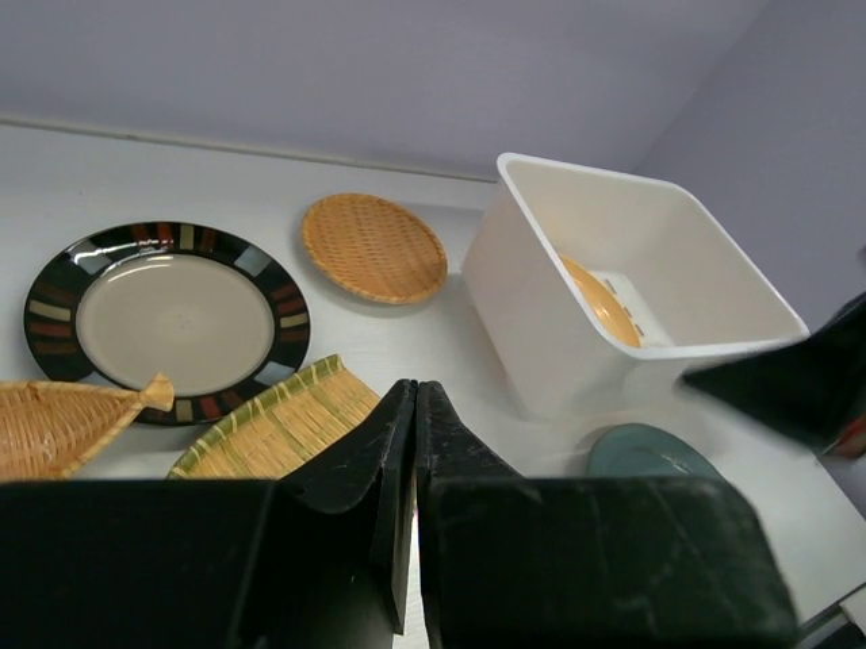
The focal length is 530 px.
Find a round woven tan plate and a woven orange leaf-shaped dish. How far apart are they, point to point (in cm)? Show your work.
Round woven tan plate: at (366, 239), depth: about 63.3 cm
Woven orange leaf-shaped dish: at (56, 425), depth: about 36.2 cm
Offset in the image plane: about 25.0 cm
Depth offset = 63.3 - 36.2 = 27.1 cm
Straight-line distance = sqrt(offset in the image plane^2 + depth offset^2) = sqrt(25.0^2 + 27.1^2) = 36.9 cm
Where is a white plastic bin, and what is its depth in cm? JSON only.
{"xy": [701, 303], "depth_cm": 69.7}
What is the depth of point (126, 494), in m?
0.03
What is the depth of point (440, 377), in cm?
55.7
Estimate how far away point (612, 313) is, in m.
0.69
